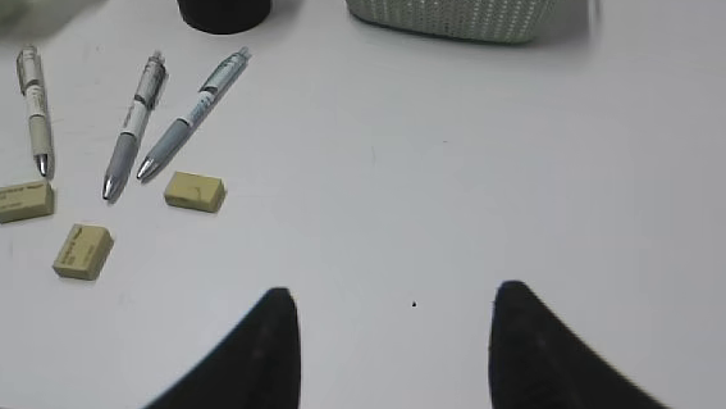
For the next grasp on the yellow eraser at x=87, y=246, shift left or shift right?

Left.

Robot self-check: advance 480 mm in gripper direction; still short of the yellow eraser at x=87, y=246?

No.

